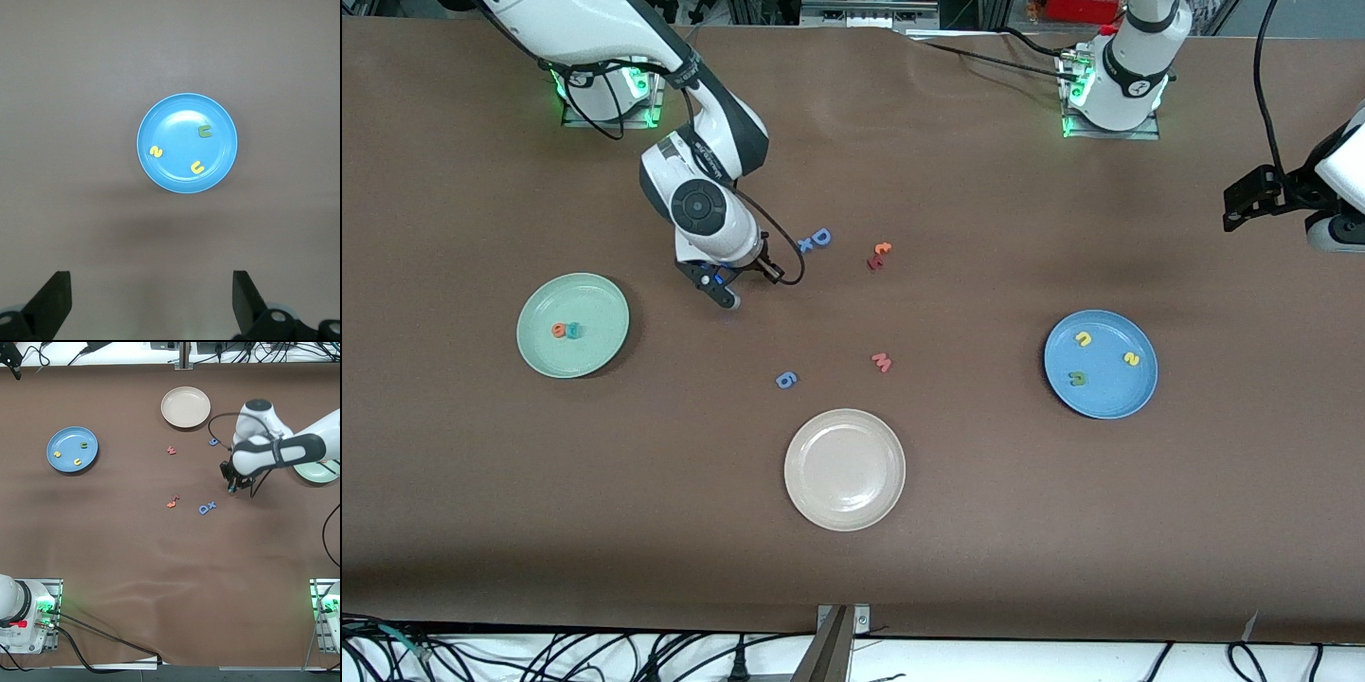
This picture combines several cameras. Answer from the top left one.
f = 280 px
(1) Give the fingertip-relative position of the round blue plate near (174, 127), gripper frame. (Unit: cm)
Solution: 2.0 cm to the right; 11.8 cm up; 40.0 cm forward
